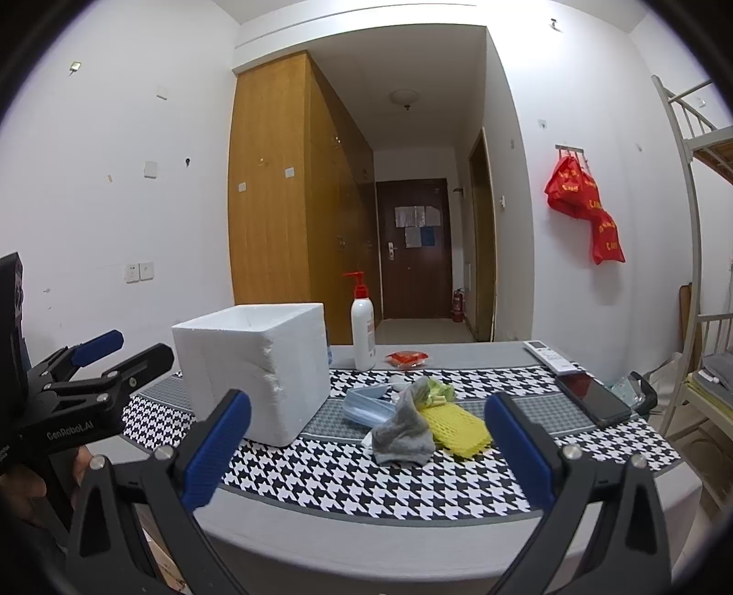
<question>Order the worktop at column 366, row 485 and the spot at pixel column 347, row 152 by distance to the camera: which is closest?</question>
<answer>worktop at column 366, row 485</answer>
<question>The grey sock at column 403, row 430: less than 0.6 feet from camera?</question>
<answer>No.</answer>
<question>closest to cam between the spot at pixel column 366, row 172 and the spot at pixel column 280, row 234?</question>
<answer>spot at pixel column 280, row 234</answer>
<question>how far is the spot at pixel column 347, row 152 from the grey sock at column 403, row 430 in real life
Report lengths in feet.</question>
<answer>8.9</answer>
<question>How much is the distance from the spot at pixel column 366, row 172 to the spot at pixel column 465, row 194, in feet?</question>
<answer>4.2</answer>
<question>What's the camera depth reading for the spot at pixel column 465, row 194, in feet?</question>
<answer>10.3</answer>
